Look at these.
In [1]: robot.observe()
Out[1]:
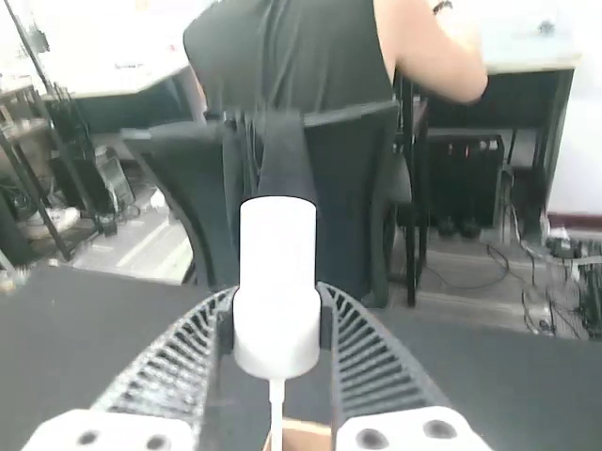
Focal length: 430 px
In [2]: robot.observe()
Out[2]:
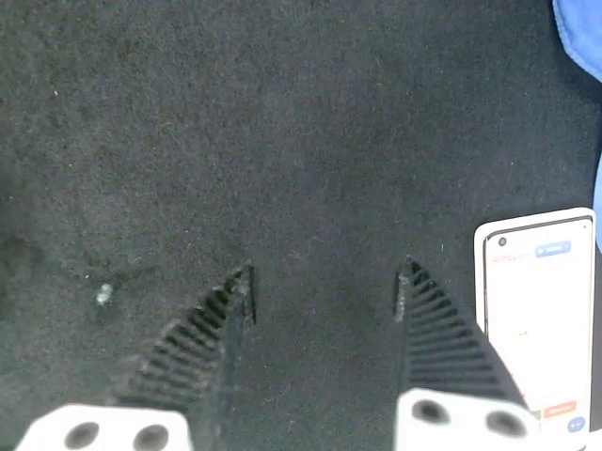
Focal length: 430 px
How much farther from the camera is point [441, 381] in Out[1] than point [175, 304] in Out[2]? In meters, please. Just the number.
0.204
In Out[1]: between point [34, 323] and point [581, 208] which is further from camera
point [581, 208]
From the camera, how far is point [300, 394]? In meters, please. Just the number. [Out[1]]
0.428
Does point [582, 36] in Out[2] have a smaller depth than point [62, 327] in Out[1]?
yep
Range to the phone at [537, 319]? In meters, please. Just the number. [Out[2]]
0.244
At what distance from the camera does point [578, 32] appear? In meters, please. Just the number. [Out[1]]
1.297
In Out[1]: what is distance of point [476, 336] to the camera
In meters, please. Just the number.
0.449
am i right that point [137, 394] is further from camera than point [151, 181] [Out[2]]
nope
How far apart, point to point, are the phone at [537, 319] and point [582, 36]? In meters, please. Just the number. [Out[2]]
0.151
